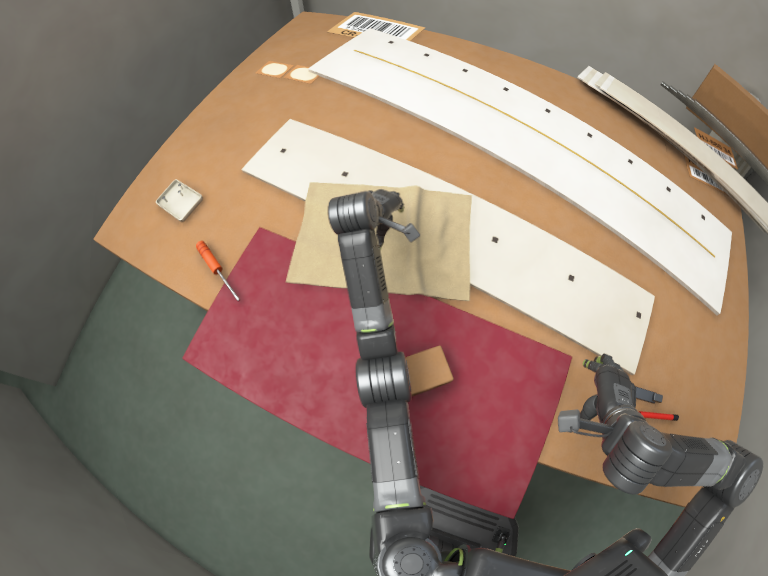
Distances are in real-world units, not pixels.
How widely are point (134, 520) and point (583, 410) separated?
1.84m

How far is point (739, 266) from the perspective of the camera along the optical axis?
2.896ft

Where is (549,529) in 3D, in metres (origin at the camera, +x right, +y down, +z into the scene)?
(0.694, 1.013, 1.237)

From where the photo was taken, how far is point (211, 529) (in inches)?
49.72

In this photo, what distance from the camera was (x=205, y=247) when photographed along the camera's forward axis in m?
0.91

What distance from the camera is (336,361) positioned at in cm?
81.5

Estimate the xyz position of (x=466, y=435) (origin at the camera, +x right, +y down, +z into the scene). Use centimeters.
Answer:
(17.7, 31.6, 74.6)

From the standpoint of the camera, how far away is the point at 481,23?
1749mm

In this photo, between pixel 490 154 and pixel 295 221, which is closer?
pixel 295 221

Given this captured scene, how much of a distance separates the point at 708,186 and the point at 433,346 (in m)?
1.25

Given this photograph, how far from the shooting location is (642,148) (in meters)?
1.06

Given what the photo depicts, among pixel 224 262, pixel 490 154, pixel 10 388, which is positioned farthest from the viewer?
pixel 10 388

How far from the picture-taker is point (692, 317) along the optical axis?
0.83m

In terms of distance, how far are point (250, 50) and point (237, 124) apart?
137.8 cm

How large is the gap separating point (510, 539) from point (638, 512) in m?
0.77

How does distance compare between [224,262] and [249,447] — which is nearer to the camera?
[224,262]

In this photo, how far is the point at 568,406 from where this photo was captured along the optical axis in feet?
2.51

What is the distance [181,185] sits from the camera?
40.43 inches

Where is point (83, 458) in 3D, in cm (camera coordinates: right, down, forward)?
(-155.0, 88.0, 135.0)

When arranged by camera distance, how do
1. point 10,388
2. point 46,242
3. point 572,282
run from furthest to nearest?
point 10,388, point 46,242, point 572,282

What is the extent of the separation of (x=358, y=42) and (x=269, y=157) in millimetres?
666

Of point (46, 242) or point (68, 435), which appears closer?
point (46, 242)

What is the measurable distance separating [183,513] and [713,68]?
296.9 cm
